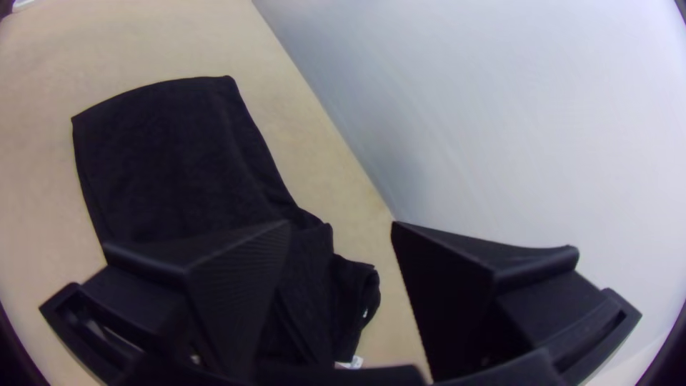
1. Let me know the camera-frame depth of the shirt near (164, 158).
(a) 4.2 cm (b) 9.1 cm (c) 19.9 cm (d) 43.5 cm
c
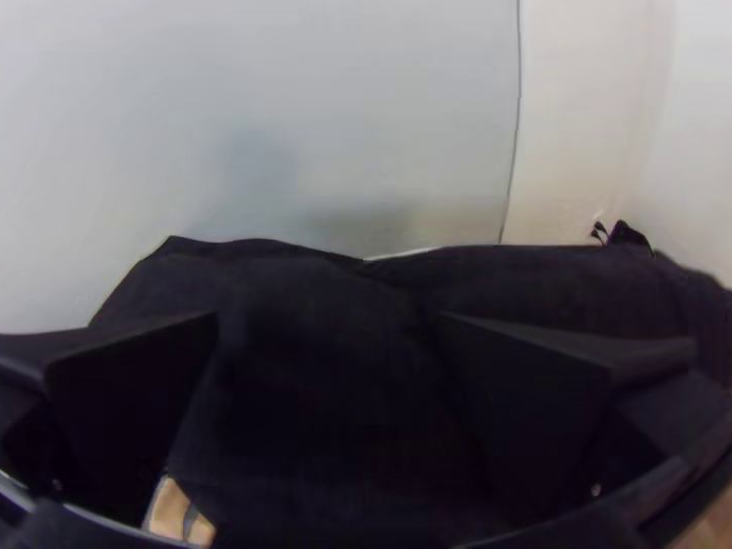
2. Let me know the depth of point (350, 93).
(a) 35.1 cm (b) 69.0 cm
a
